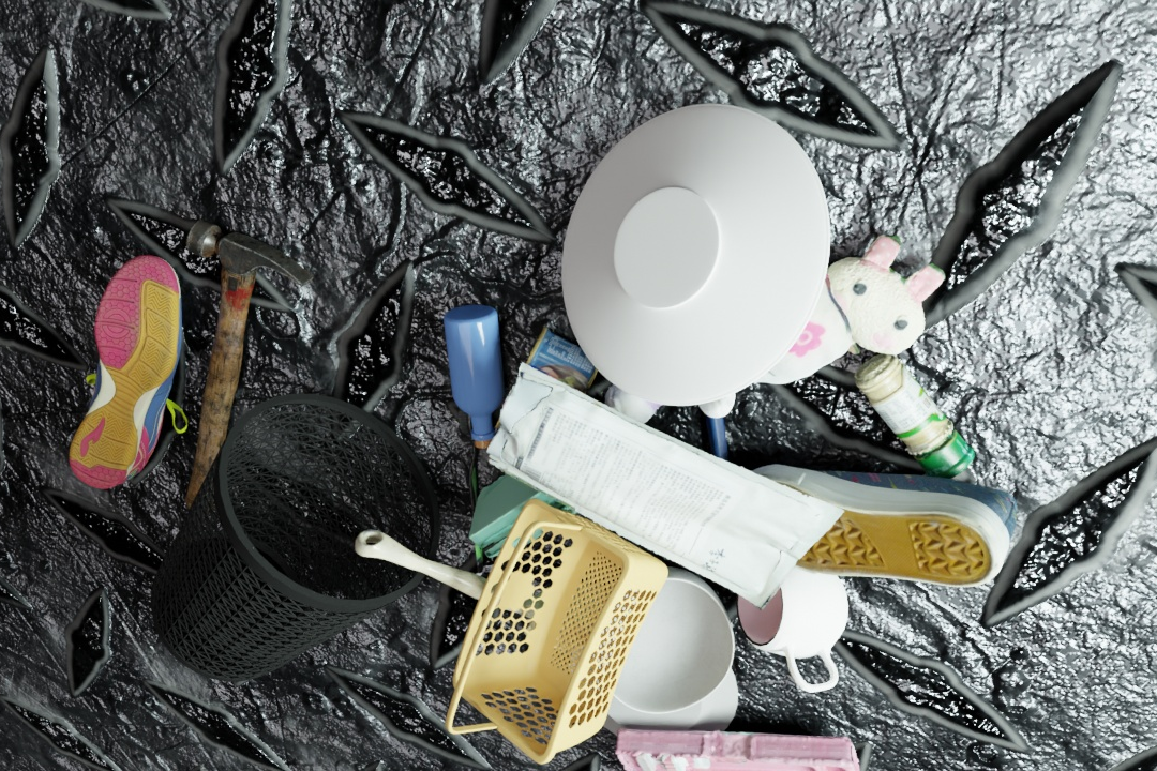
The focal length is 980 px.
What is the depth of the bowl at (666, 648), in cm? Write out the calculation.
Edges: (673, 568), (673, 727)
Actual span ≈ 14.9 cm
Apparent span = 727 - 568 = 159 px
Depth = focal length × actual span / apparent span = 980 × 14.9 / 159 = 91.8 cm
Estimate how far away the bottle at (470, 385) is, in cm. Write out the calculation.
Edges: (469, 304), (482, 448)
Actual span ≈ 13.1 cm
Apparent span = √((482 - 469)² + (448 - 304)²) = 145 px
Depth = focal length × actual span / apparent span = 980 × 13.1 / 145 = 88.5 cm
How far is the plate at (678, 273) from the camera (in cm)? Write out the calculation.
Edges: (696, 104), (696, 406)
Actual span ≈ 22.6 cm
Apparent span = 406 - 104 = 302 px
Depth = focal length × actual span / apparent span = 980 × 22.6 / 302 = 73.3 cm
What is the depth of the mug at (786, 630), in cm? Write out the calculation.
Edges: (801, 567), (801, 690)
Actual span ≈ 10.6 cm
Apparent span = 690 - 567 = 123 px
Depth = focal length × actual span / apparent span = 980 × 10.6 / 123 = 84.5 cm
